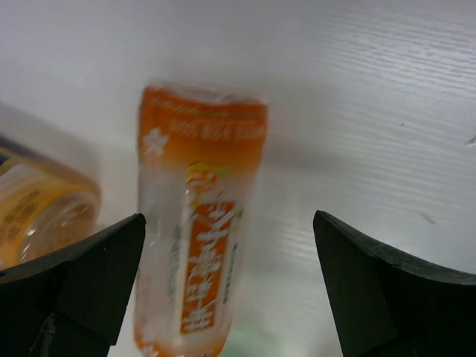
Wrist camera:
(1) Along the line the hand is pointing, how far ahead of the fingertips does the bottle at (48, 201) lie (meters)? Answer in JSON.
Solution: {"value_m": 0.027}
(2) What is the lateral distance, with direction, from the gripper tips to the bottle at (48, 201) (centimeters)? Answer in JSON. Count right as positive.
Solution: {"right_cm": -11.4}
